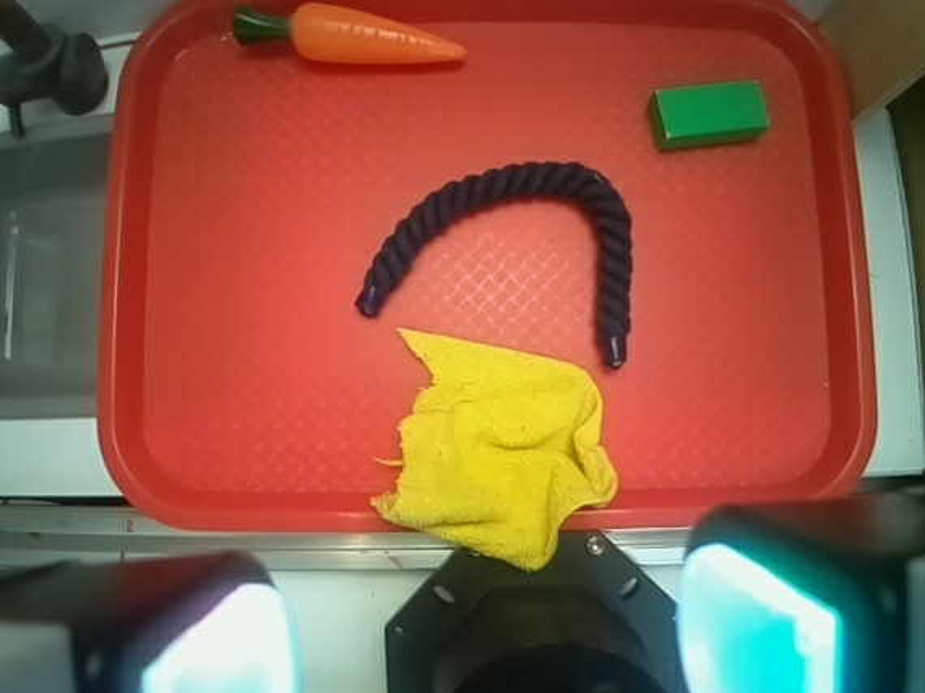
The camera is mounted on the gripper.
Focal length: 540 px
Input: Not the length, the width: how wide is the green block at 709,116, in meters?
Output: 0.034
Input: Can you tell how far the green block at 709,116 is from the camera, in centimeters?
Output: 28.9
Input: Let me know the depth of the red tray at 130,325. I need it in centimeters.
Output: 28.6
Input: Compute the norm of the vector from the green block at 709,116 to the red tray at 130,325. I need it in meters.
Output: 0.342
